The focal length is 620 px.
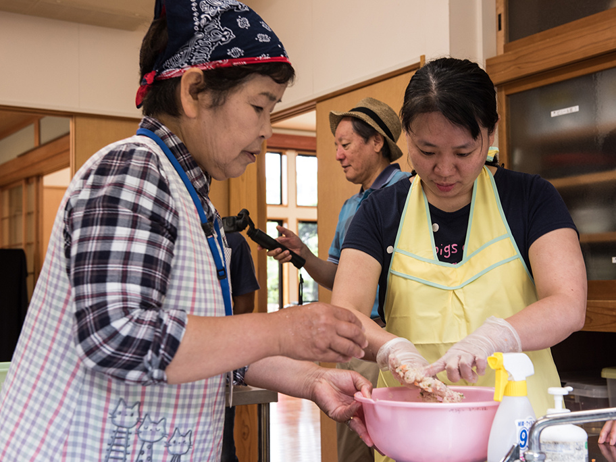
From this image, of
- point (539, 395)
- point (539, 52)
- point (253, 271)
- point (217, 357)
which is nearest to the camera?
point (217, 357)

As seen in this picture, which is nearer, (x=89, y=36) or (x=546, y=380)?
(x=546, y=380)

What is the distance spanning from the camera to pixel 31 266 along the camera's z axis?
7.75 m

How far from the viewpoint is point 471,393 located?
1.22 meters

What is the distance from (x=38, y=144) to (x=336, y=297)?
664 cm

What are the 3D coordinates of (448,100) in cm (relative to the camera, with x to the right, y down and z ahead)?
(32, -29, 139)

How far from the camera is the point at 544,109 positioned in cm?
288

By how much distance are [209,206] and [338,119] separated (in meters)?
2.02

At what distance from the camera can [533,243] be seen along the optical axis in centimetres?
143

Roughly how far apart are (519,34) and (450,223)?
1.84 metres

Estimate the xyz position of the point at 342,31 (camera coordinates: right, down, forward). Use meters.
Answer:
(0.21, -1.23, 3.83)

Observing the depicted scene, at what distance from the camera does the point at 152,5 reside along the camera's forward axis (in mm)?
4501

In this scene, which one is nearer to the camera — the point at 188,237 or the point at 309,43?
the point at 188,237

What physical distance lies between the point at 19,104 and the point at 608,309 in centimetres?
407

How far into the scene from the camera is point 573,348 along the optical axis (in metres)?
3.08

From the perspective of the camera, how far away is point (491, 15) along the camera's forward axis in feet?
10.1

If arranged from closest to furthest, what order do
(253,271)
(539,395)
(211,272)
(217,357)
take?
(217,357)
(211,272)
(539,395)
(253,271)

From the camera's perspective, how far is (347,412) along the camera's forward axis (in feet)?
4.10

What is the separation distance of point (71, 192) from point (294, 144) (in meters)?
9.19

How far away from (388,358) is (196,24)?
2.54 ft

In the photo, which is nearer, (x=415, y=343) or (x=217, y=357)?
(x=217, y=357)

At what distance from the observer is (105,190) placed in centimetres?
85

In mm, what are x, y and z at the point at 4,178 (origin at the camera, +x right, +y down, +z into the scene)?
(-4073, -702, 8364)
